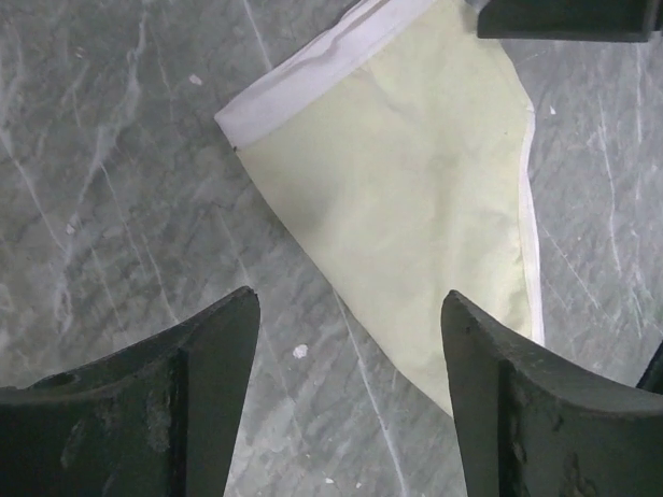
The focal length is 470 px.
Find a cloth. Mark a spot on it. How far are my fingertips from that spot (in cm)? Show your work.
Where the fingertips would meet: at (347, 296), depth ~ 14.9 cm
Cloth: at (379, 133), depth ~ 23.9 cm
Forward = object depth - fingertip depth = 23.9 - 14.9 = 9.0 cm
Right of the fingertips ~ 1.3 cm
Down from the fingertips ~ -7.3 cm
Straight-line distance = sqrt(forward**2 + right**2 + down**2) = sqrt(9.0**2 + 1.3**2 + (-7.3)**2) = 11.7 cm
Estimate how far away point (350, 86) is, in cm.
22.9
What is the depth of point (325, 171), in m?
0.226
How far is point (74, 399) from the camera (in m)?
0.060
